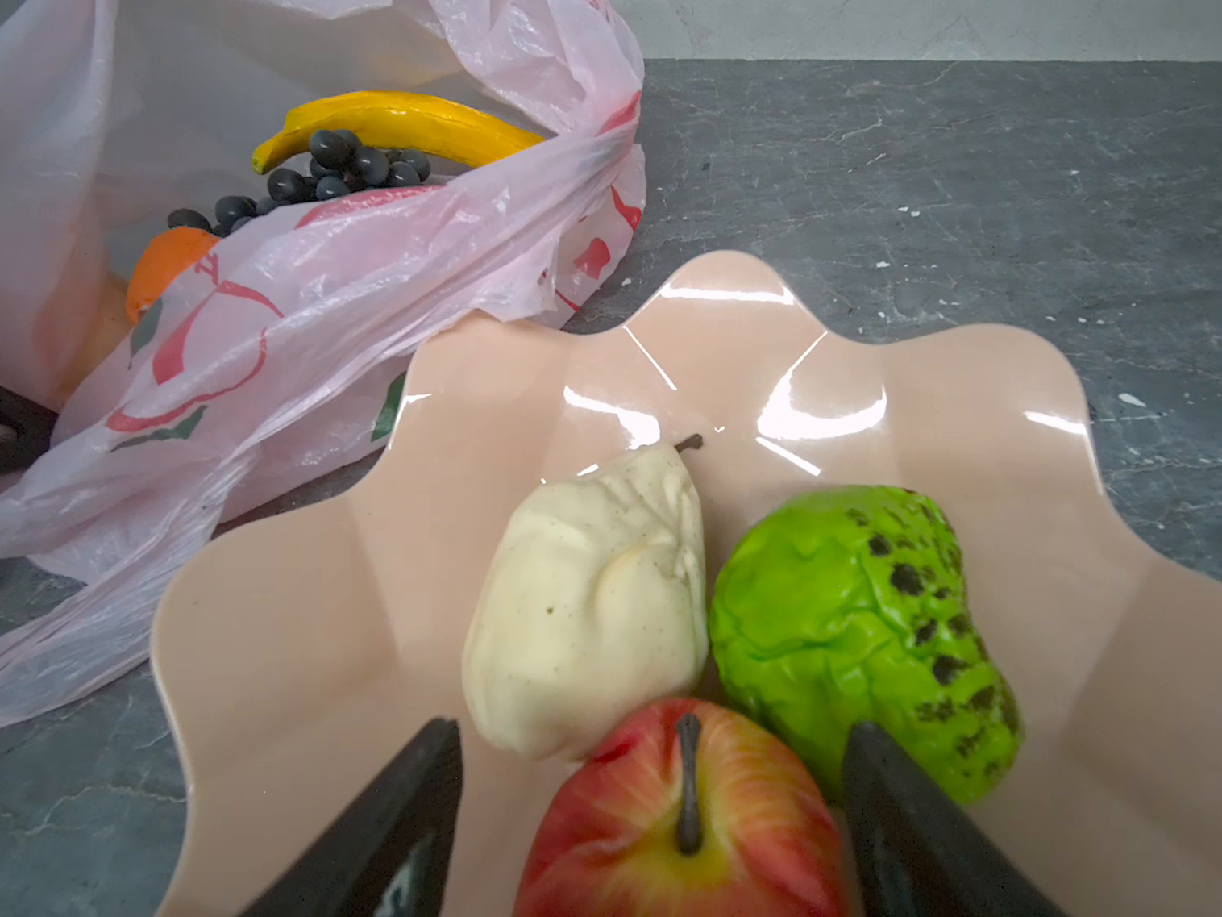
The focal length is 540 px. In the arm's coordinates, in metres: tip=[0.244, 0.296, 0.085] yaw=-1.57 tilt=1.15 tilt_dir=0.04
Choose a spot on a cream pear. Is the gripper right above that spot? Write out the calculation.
Cream pear: pixel (583, 603)
Where the gripper would land: (653, 758)
Gap right in the picture ≈ -0.016 m
Gap up in the picture ≈ 0.030 m
Picture right, in the arm's axes = (cos(yaw), sin(yaw)) = (cos(-1.57), sin(-1.57)) = (0.001, -1.000)
Picture up, in the arm's axes = (-sin(yaw), cos(yaw)) = (1.000, 0.001)
Move = gap right × picture right + gap up × picture up = -0.016 × (0.001, -1.000) + 0.030 × (1.000, 0.001) = (0.030, 0.016) m
New position = tip + move = (0.244, 0.296) + (0.030, 0.016) = (0.274, 0.312) m
Distance to move = √(0.030² + 0.016²) = 0.034 m
Lined up (within 0.02 m)? 0.034 ≥ 0.02, so no
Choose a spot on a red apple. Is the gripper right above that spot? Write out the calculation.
Red apple: pixel (684, 821)
Where the gripper would land: (653, 758)
Gap right in the picture ≈ 0.006 m
Gap up in the picture ≈ -0.010 m
Picture right, in the arm's axes = (cos(yaw), sin(yaw)) = (cos(-1.57), sin(-1.57)) = (0.001, -1.000)
Picture up, in the arm's axes = (-sin(yaw), cos(yaw)) = (1.000, 0.001)
Move = gap right × picture right + gap up × picture up = 0.006 × (0.001, -1.000) + (-0.010) × (1.000, 0.001) = (-0.010, -0.006) m
New position = tip + move = (0.244, 0.296) + (-0.010, -0.006) = (0.234, 0.290) m
Distance to move = √((-0.010)² + (-0.006)²) = 0.012 m
Lined up (within 0.02 m)? 0.012 < 0.02, so yes
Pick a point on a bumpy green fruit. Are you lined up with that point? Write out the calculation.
Bumpy green fruit: pixel (843, 619)
Where the gripper would land: (653, 758)
Gap right in the picture ≈ 0.040 m
Gap up in the picture ≈ 0.022 m
Picture right, in the arm's axes = (cos(yaw), sin(yaw)) = (cos(-1.57), sin(-1.57)) = (0.001, -1.000)
Picture up, in the arm's axes = (-sin(yaw), cos(yaw)) = (1.000, 0.001)
Move = gap right × picture right + gap up × picture up = 0.040 × (0.001, -1.000) + 0.022 × (1.000, 0.001) = (0.022, -0.040) m
New position = tip + move = (0.244, 0.296) + (0.022, -0.040) = (0.266, 0.256) m
Distance to move = √(0.022² + (-0.040)²) = 0.046 m
Lined up (within 0.02 m)? 0.046 ≥ 0.02, so no
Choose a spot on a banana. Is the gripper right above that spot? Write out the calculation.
Banana: pixel (408, 121)
Where the gripper would land: (653, 758)
Gap right in the picture ≈ -0.130 m
Gap up in the picture ≈ 0.288 m
Picture right, in the arm's axes = (cos(yaw), sin(yaw)) = (cos(-1.57), sin(-1.57)) = (0.001, -1.000)
Picture up, in the arm's axes = (-sin(yaw), cos(yaw)) = (1.000, 0.001)
Move = gap right × picture right + gap up × picture up = -0.130 × (0.001, -1.000) + 0.288 × (1.000, 0.001) = (0.288, 0.130) m
New position = tip + move = (0.244, 0.296) + (0.288, 0.130) = (0.532, 0.426) m
Distance to move = √(0.288² + 0.130²) = 0.316 m
Lined up (within 0.02 m)? 0.316 ≥ 0.02, so no
